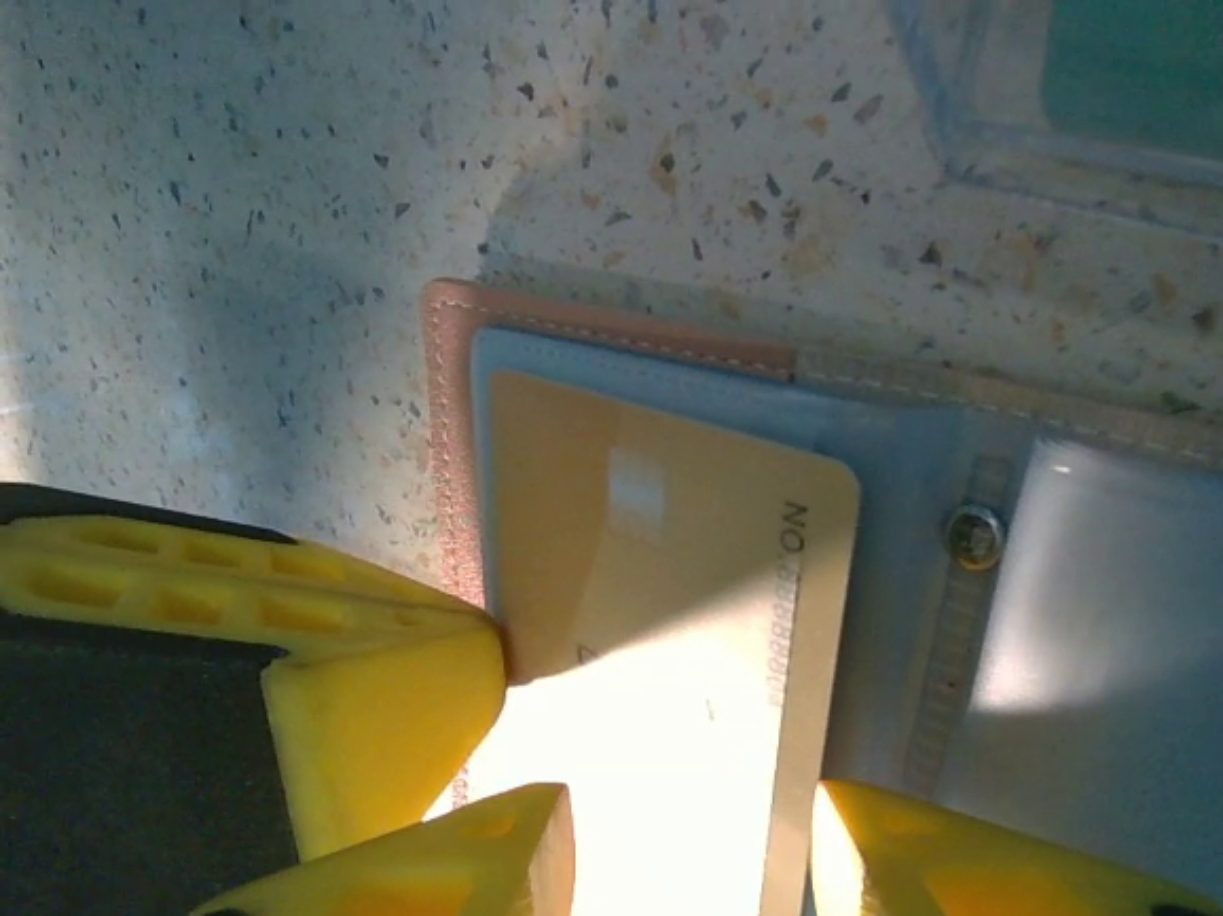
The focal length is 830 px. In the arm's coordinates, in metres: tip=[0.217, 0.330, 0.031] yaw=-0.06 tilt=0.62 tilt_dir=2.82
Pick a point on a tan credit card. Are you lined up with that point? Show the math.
Tan credit card: pixel (678, 591)
Going straight down, the gripper lands at: (745, 772)
Gap right in the image ≈ -0.009 m
Gap up in the image ≈ 0.022 m
Image right, in the arm's axes = (cos(yaw), sin(yaw)) = (cos(-0.06), sin(-0.06)) = (0.998, -0.060)
Image up, in the arm's axes = (-sin(yaw), cos(yaw)) = (0.060, 0.998)
Move = gap right * image right + gap up * image up = -0.009 * (0.998, -0.060) + 0.022 * (0.060, 0.998) = (-0.008, 0.022) m
Target = tip + move = (0.217, 0.330) + (-0.008, 0.022) = (0.209, 0.352) m
Distance to move = sqrt((-0.008)^2 + 0.022^2) = 0.023 m
Lined up (within 0.02 m)? 0.023 >= 0.02, so no
